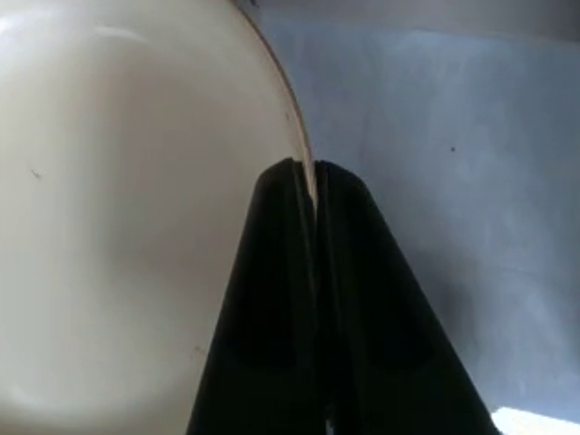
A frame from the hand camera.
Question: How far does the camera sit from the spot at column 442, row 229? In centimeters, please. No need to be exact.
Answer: It's 74 centimeters away.

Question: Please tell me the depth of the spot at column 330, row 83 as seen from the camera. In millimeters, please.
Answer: Around 766 millimeters.

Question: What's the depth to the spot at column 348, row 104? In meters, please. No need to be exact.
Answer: Roughly 0.76 meters.

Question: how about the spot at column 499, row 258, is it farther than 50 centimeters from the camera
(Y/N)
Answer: Y.

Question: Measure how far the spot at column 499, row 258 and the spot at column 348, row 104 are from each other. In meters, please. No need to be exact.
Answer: Somewhere around 0.26 meters.

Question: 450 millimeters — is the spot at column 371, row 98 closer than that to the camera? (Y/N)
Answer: N.

